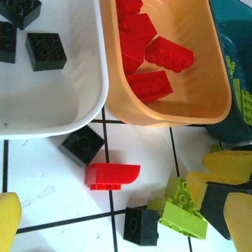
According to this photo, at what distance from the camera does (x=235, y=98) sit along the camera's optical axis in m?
0.268

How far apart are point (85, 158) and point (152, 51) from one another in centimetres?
17.2

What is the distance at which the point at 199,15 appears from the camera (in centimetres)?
30.6

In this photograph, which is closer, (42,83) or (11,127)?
(11,127)

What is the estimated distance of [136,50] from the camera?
247 mm

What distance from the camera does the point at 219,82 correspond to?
275mm

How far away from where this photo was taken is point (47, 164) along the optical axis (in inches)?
7.69

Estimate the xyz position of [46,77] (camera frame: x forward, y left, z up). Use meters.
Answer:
(0.214, 0.083, 0.051)

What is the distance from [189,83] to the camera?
12.35 inches

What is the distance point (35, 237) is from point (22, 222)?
1.7 centimetres

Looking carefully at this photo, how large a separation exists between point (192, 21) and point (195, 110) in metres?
0.138

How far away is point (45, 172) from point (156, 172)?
13.1cm

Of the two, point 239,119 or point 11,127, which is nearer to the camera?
point 11,127

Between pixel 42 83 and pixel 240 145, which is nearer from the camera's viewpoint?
pixel 42 83

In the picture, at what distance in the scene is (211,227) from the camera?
0.906 ft

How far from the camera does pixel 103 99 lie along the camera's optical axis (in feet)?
0.553

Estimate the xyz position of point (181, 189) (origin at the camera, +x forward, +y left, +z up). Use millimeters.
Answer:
(244, -65, -74)
